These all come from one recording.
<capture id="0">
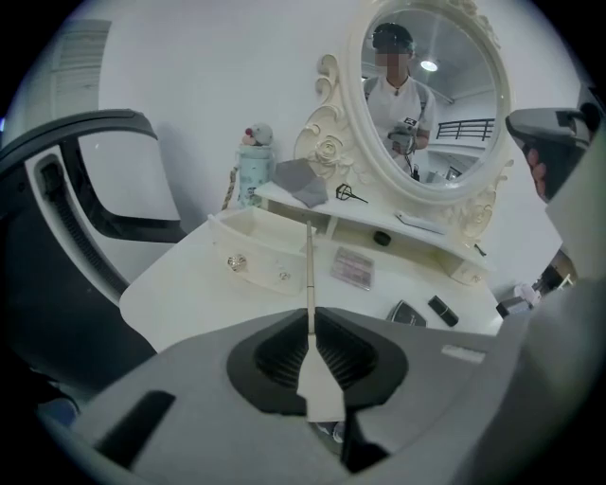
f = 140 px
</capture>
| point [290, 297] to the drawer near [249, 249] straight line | 3.7 inches |
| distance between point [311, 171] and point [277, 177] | 3.2 inches |
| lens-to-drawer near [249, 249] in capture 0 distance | 7.1 inches |
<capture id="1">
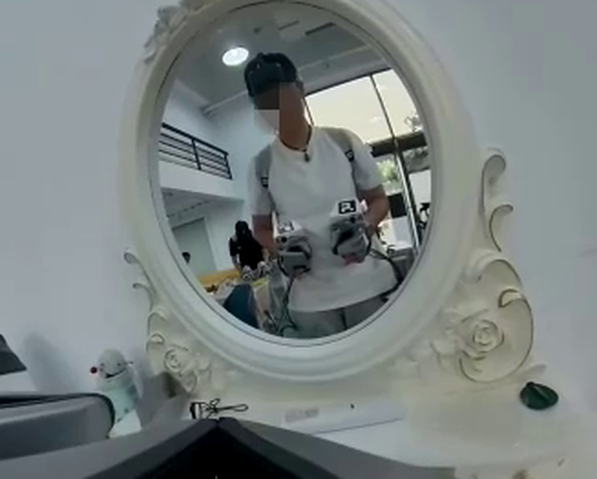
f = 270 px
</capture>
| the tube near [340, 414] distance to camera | 13.9 inches |
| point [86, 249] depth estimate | 19.8 inches |
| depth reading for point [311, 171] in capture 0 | 12.0 inches |
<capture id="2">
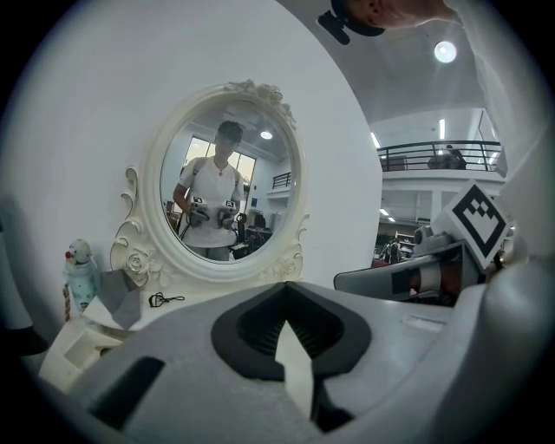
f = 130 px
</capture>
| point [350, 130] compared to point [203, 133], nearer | point [203, 133] |
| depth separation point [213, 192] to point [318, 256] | 10.3 inches |
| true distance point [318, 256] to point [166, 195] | 25.8 inches |
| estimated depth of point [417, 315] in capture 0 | 7.4 inches |
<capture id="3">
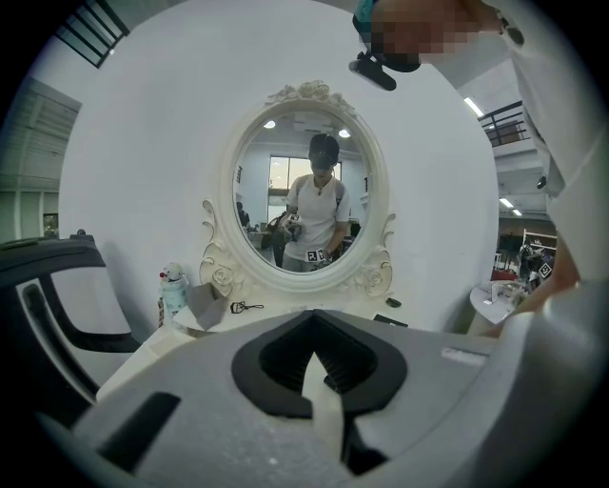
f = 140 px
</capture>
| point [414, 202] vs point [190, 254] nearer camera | point [190, 254] |
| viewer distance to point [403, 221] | 18.2 inches |
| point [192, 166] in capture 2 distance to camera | 12.7 inches |
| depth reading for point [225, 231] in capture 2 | 16.1 inches |
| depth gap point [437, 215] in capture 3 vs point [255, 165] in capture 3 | 3.1 inches |
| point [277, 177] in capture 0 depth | 12.6 inches |
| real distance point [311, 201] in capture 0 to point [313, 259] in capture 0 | 4.4 inches |
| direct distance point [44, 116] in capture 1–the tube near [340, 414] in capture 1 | 36.1 inches |
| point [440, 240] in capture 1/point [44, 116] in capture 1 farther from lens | point [44, 116] in capture 1 |
